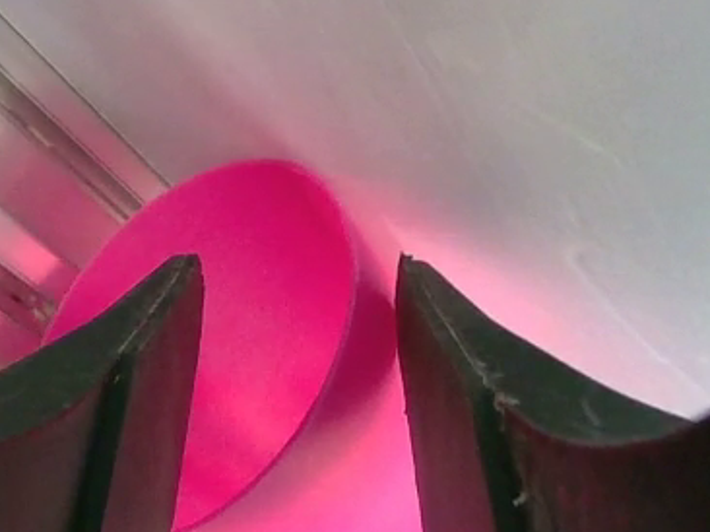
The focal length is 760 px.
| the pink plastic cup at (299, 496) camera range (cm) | 12.9 |
